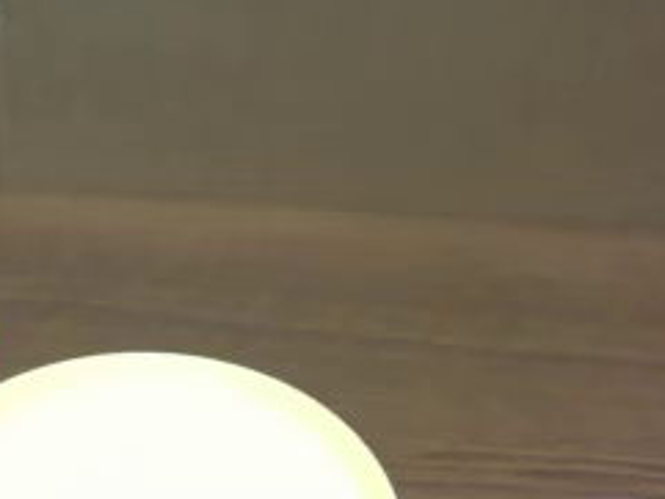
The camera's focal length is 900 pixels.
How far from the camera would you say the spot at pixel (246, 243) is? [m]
0.580 m
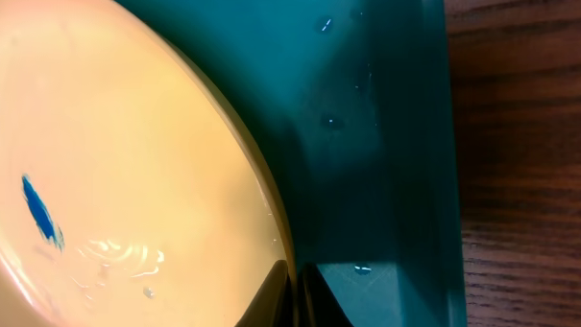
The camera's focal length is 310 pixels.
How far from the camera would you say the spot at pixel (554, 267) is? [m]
0.082 m
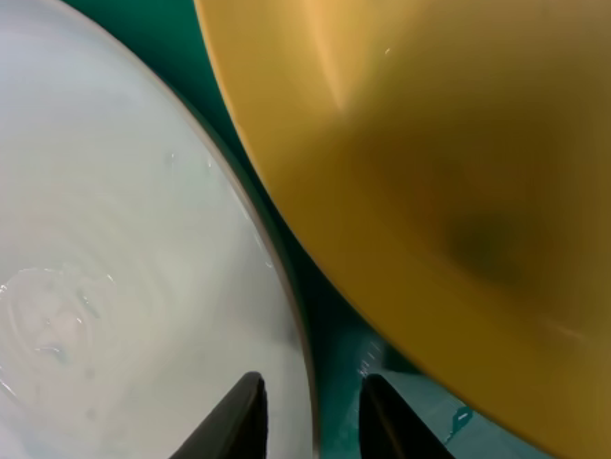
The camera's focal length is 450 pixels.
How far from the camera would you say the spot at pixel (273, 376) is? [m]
0.110 m
